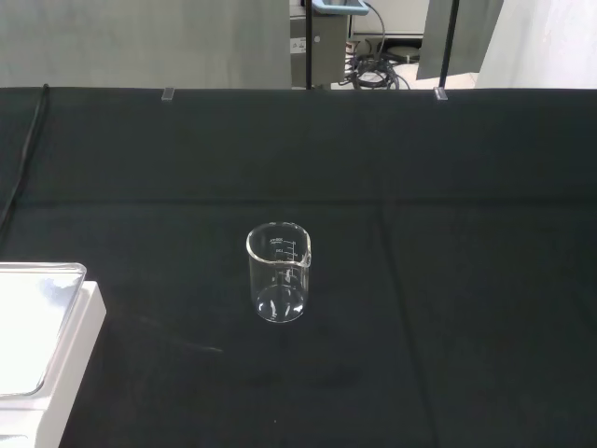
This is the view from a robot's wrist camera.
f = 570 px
What's the z-distance of the surface at (118,265) from the camera? Use centimeters. Answer in JSON.
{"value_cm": 71.4}
What's the z-distance of the surface at (561,212) from the camera? Use centimeters. Answer in JSON.
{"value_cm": 79.2}
What's the z-distance of the surface at (222,318) from the camera? Use centimeters. Answer in JSON.
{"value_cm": 65.0}
What's the z-distance of the surface at (182,73) from the camera? Use centimeters. Answer in JSON.
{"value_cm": 174.0}
What's the z-distance of the surface at (61,404) from the camera? Use centimeters. Answer in JSON.
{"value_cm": 53.9}
What's the z-distance of the surface at (431,393) from the camera? Use centimeters. Answer in JSON.
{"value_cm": 57.8}
Please estimate how far the surface at (431,393) lies from the surface at (182,73). Use centimeters. Answer in JSON.
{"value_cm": 141.1}
the camera and the surface at (194,145) less than 40 centimetres apart? Answer in JSON.
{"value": false}
